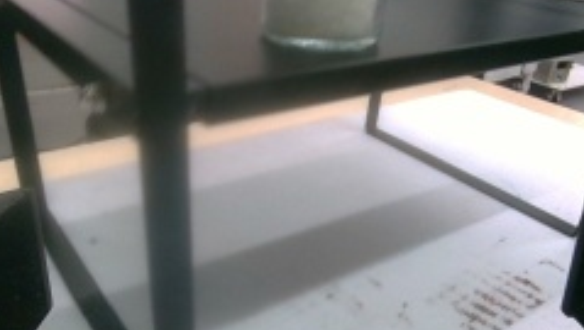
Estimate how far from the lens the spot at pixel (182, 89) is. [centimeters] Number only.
14.0
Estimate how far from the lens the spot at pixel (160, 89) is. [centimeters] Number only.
13.7
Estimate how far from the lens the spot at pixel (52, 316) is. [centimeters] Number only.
26.2
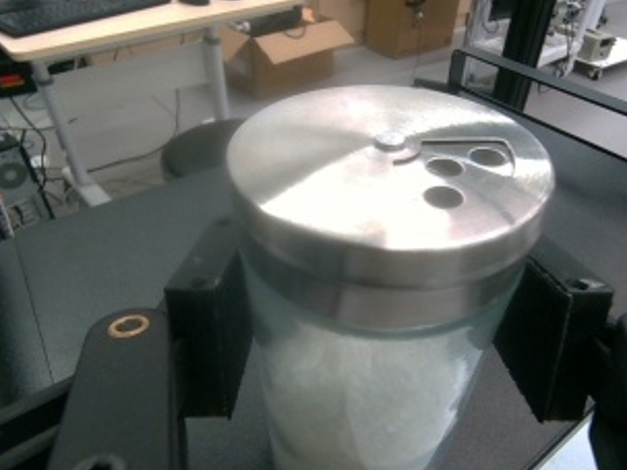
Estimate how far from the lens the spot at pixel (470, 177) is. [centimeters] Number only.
5.4
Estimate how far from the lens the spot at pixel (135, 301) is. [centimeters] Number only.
17.5
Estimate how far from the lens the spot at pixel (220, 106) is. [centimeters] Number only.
165.5
